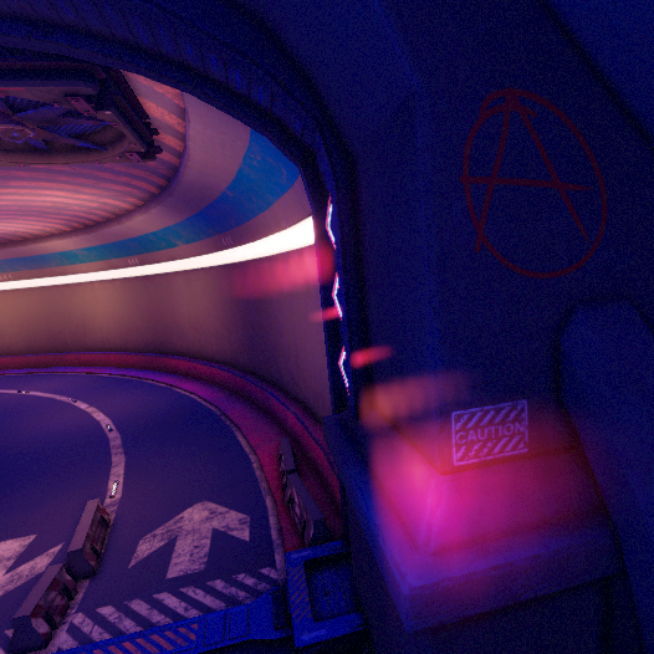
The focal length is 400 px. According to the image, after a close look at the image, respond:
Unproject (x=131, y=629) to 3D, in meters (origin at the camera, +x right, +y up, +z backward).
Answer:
(-4.02, -6.26, -8.33)

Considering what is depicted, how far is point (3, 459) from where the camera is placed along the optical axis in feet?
59.6

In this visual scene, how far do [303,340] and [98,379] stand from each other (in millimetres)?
24431

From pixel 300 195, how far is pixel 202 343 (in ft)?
64.8

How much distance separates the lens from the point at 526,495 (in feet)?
13.3

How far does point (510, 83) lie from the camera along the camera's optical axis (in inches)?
147

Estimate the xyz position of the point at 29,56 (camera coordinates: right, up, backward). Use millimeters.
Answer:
(-5512, 5016, -7741)

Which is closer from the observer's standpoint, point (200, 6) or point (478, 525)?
point (478, 525)

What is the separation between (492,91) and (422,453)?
3.83 meters

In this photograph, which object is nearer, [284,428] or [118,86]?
[118,86]

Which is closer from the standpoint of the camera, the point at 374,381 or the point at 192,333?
the point at 374,381

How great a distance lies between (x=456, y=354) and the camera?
157 inches

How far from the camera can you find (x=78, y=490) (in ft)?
47.7

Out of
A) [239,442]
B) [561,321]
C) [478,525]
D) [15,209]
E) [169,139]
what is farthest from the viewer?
[15,209]

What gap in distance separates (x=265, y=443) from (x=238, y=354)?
882 cm

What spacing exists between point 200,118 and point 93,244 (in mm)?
26571

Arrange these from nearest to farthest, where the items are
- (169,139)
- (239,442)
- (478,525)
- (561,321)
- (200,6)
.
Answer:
(478,525)
(561,321)
(200,6)
(169,139)
(239,442)

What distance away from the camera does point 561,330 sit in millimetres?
4163

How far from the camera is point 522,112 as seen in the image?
379 centimetres

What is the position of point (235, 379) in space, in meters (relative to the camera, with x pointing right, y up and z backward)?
(-5.32, -3.13, -23.62)

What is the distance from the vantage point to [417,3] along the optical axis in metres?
3.50

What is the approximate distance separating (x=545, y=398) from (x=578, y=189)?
7.28 feet

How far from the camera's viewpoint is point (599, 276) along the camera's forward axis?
13.7 ft
